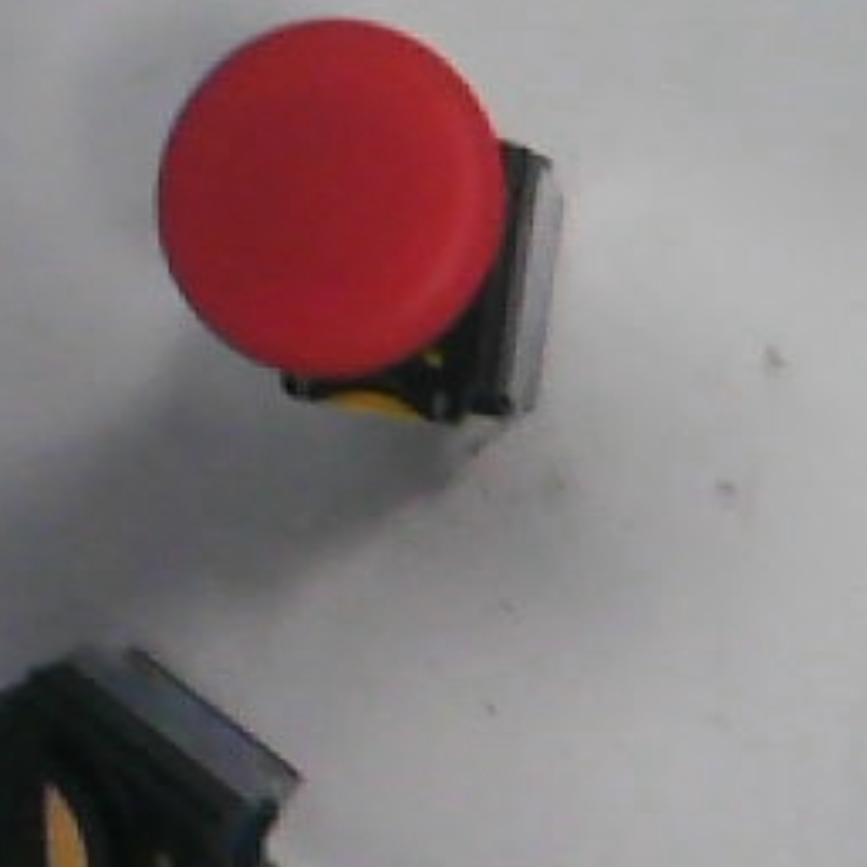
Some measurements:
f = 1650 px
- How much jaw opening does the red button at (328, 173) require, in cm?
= 3.9
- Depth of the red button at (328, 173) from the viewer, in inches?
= 7.2
